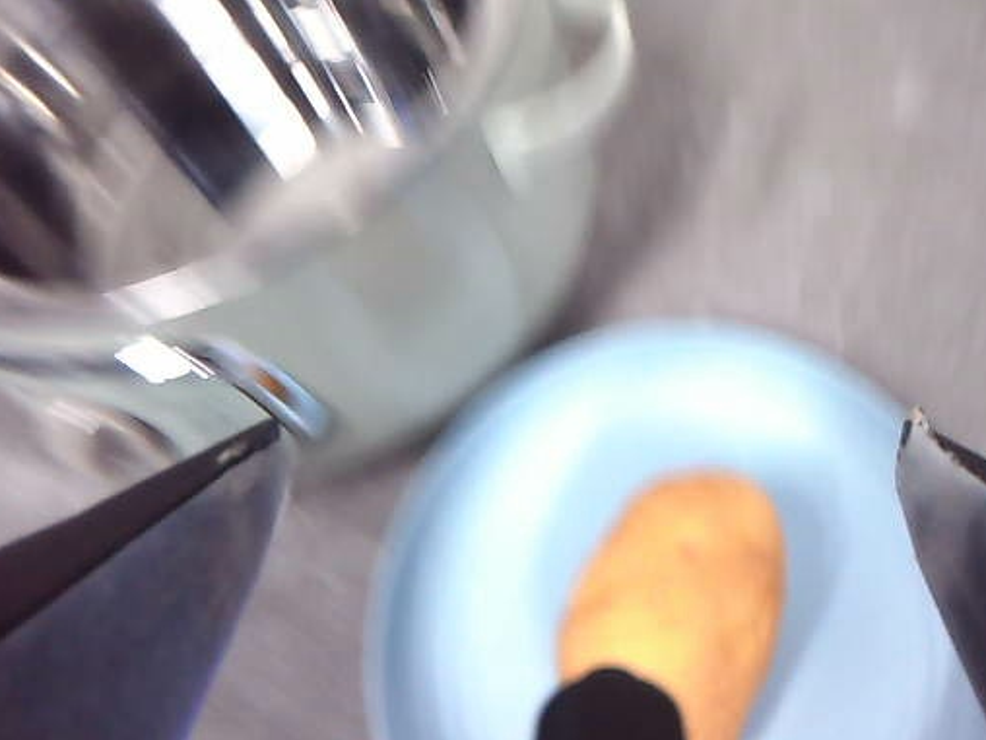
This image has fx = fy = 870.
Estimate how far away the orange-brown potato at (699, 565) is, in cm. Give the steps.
Physical size ≈ 6.2 cm
Endpoints: (650, 679), (738, 476)
Size in pixels = √((738 - 650)² + (679 - 476)²) = 221 px
Depth = focal length · physical size / size in pixels = 870 · 6.2 / 221 = 24.4 cm
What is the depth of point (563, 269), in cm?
33.9
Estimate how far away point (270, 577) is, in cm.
32.9
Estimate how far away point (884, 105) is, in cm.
39.9
